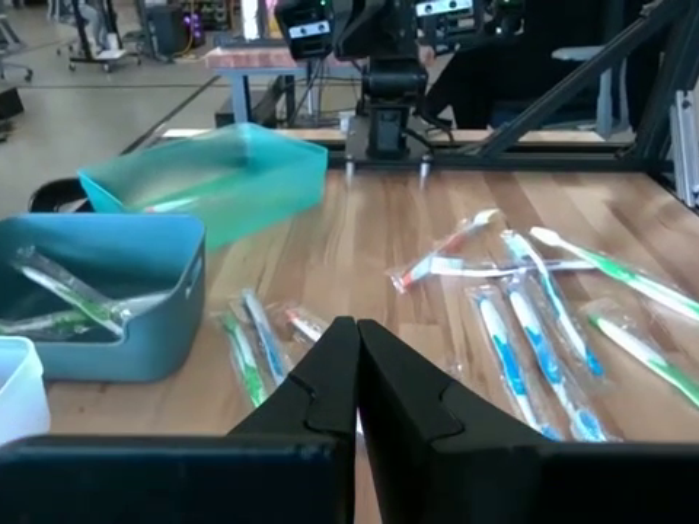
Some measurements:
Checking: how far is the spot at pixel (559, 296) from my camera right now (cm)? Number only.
43.4
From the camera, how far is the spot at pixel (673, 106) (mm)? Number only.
640
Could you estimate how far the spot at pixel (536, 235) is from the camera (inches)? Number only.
20.7
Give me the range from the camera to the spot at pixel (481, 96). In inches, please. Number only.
82.3
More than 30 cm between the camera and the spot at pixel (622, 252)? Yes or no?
Yes.
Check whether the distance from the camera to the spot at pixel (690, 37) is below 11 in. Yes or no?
No.
